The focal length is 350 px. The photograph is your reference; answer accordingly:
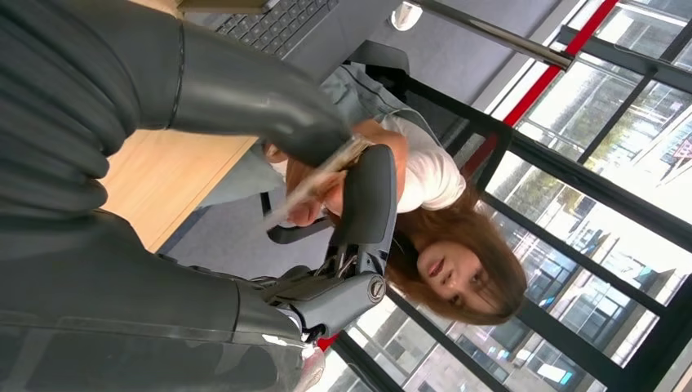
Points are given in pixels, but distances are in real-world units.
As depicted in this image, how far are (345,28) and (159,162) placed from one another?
0.39 metres

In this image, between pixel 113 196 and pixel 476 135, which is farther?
pixel 476 135

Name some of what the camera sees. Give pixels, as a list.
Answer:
- thin card [314, 182]

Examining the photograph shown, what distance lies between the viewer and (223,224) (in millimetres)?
1930

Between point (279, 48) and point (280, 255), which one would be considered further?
point (280, 255)

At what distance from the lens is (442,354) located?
7.953 ft

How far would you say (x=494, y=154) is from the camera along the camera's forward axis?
39.97 inches

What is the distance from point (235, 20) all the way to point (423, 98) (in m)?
0.72

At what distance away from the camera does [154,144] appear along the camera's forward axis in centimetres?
48.1

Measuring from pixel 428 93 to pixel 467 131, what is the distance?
16.5cm

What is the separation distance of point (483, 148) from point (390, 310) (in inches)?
74.42

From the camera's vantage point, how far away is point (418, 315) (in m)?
2.58

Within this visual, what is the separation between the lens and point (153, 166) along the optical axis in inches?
19.60

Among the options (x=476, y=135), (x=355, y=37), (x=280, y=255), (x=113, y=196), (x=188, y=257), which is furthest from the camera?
(x=280, y=255)

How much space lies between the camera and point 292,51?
0.56m

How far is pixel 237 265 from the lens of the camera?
7.212 ft

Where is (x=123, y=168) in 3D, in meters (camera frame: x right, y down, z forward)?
(-0.297, -0.043, 0.467)

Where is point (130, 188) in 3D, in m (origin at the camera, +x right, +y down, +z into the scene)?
(-0.302, -0.017, 0.489)
